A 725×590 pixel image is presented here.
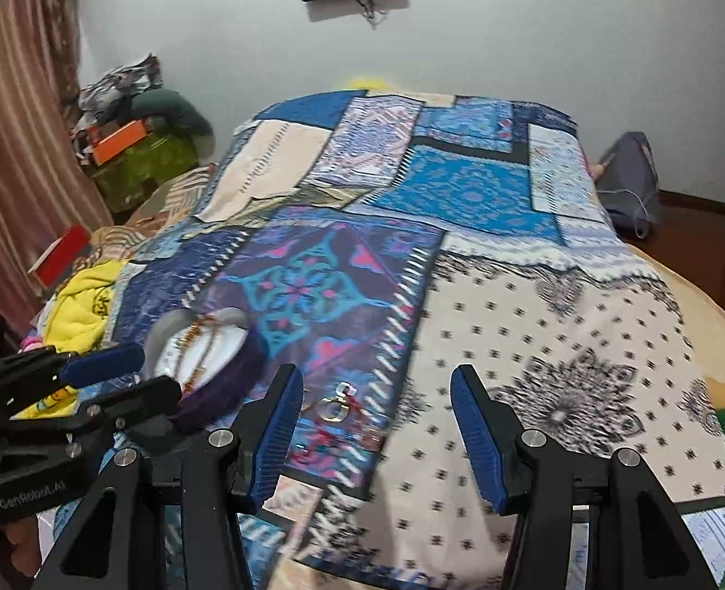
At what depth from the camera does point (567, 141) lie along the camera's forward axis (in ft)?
1.755

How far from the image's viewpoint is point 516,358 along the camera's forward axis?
0.724 ft

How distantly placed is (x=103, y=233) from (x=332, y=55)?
1140 millimetres

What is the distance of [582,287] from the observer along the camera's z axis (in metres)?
0.232

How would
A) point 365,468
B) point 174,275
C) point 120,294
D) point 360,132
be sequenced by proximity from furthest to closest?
point 360,132 > point 120,294 > point 174,275 > point 365,468

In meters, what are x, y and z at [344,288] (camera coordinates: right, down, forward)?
(-0.014, -0.005, 0.274)

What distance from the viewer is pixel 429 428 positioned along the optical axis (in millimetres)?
204

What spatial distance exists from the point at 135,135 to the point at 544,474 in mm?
1773

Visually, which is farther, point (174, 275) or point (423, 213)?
point (423, 213)

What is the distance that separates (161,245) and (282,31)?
1263 millimetres

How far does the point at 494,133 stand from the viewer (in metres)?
0.570

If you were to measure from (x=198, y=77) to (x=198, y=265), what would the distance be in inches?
63.26

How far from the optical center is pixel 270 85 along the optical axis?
4.346ft

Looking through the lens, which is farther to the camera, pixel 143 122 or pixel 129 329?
pixel 143 122

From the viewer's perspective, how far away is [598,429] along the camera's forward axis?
140 millimetres

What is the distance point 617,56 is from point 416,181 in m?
1.243

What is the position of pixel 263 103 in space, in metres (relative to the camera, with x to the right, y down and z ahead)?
(-0.487, -0.925, 1.401)

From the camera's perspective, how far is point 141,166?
1282mm

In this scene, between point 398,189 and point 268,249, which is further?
point 398,189

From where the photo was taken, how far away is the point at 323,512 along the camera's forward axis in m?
0.166

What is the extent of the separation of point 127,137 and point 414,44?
1343mm

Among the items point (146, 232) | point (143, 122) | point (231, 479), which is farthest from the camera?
point (143, 122)

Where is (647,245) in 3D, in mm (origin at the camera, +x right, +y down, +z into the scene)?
(1149, -198, 997)
